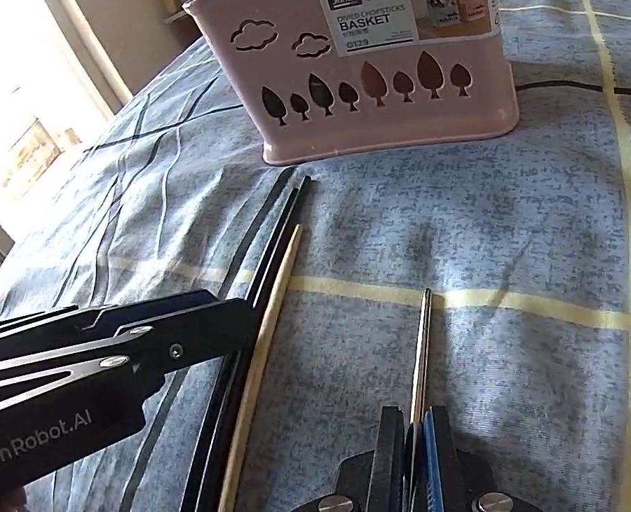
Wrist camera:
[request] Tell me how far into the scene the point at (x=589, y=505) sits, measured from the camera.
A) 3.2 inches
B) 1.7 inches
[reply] A) 3.2 inches
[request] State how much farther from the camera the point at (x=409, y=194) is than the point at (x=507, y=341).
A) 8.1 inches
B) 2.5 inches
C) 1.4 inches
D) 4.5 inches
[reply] B) 2.5 inches
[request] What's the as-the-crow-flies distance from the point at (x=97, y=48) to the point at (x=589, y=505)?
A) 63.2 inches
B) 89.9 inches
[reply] A) 63.2 inches
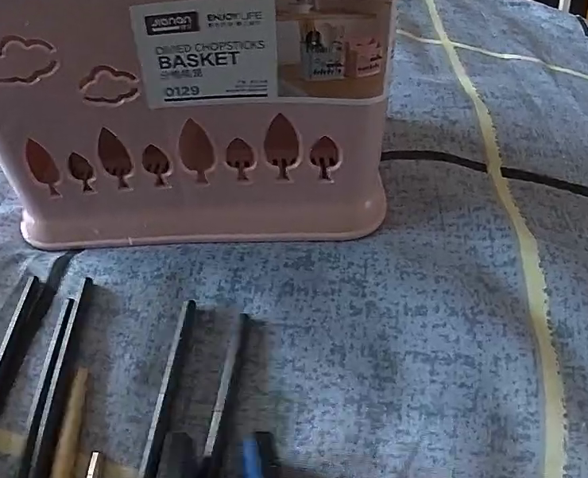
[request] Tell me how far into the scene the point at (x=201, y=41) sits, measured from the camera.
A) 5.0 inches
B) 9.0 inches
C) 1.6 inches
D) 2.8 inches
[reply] A) 5.0 inches
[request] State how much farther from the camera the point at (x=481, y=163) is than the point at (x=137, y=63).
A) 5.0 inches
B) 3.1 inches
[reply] B) 3.1 inches
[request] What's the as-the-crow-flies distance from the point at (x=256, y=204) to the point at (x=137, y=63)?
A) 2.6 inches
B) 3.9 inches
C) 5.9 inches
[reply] A) 2.6 inches
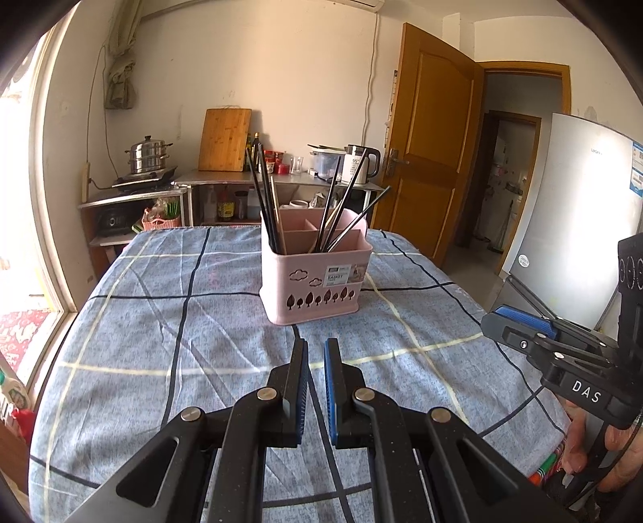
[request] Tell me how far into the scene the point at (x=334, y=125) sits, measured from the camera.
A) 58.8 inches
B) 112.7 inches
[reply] A) 58.8 inches
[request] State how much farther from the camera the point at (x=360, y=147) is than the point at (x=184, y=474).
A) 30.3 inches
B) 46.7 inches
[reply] B) 46.7 inches
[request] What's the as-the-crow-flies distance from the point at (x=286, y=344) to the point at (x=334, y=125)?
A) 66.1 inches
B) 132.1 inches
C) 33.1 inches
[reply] A) 66.1 inches
